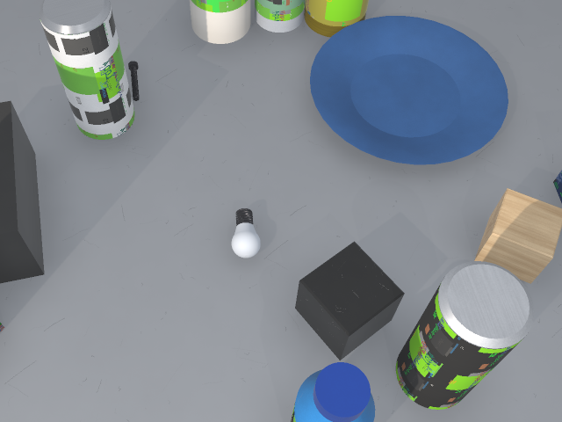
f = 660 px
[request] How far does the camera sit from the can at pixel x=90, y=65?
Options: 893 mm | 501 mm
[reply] 501 mm
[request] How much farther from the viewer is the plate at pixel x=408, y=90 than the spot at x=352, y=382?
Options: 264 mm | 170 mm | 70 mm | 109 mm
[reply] 264 mm
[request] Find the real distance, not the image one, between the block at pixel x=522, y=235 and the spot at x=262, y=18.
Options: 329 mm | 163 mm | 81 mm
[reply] 329 mm
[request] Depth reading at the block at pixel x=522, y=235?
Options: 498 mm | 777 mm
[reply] 498 mm
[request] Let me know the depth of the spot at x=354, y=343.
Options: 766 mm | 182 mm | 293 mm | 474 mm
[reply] 474 mm
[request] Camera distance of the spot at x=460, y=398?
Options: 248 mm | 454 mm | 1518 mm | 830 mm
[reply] 454 mm
